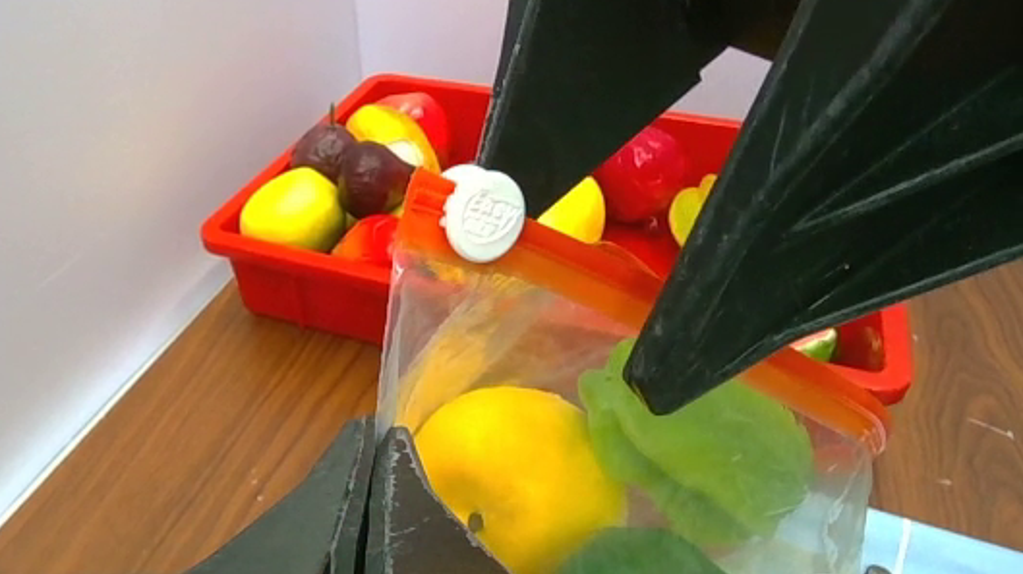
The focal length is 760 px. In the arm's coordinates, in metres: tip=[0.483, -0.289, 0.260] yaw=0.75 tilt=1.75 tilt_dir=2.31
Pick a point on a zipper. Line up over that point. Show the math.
Zipper: at (563, 261)
Going straight down, the gripper lands at: (378, 441)
Gap right in the picture: about 0.038 m
Gap up in the picture: about 0.014 m
Picture right, in the arm's axes = (cos(yaw), sin(yaw)) = (cos(0.75), sin(0.75)) = (0.732, 0.682)
Picture up, in the arm's axes = (-sin(yaw), cos(yaw)) = (-0.682, 0.732)
Move = gap right * picture right + gap up * picture up = 0.038 * (0.732, 0.682) + 0.014 * (-0.682, 0.732) = (0.018, 0.036) m
New position = tip + move = (0.483, -0.289) + (0.018, 0.036) = (0.501, -0.253) m
Length of the move = sqrt(0.018^2 + 0.036^2) = 0.040 m
Lined up to begin with (within 0.02 m)? 0.040 >= 0.02, so no
